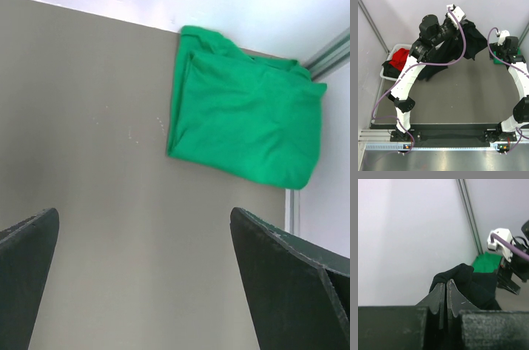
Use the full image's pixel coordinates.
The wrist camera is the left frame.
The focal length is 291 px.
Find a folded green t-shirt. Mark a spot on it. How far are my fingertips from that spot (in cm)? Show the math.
Where the fingertips would meet: at (143, 214), depth ≈ 14.9 cm
Folded green t-shirt: at (243, 132), depth ≈ 41.9 cm
Forward = object depth - fingertip depth = 41.9 - 14.9 = 27.0 cm
Right of the fingertips ≈ 13.8 cm
Down from the fingertips ≈ -8.2 cm
Total distance = sqrt(forward^2 + right^2 + down^2) = sqrt(27.0^2 + 13.8^2 + (-8.2)^2) = 31.4 cm
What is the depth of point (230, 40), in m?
0.452
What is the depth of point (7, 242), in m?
0.096
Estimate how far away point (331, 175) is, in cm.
43.1
